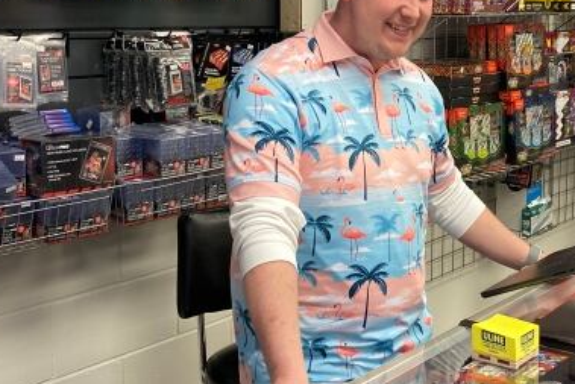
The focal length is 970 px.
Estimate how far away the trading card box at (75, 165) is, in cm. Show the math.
Edges: (27, 169), (116, 158)
Physical span: about 23.6 cm
Span in the image = sqrt((116 - 27)^2 + (169 - 158)^2) = 90 px
Depth = focal length * physical span / span in the image = 970 * 23.6 / 90 = 254.4 cm
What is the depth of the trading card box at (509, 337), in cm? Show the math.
Edges: (471, 340), (539, 340)
Physical span: about 12.0 cm
Span in the image = 539 - 471 = 68 px
Depth = focal length * physical span / span in the image = 970 * 12.0 / 68 = 171.2 cm
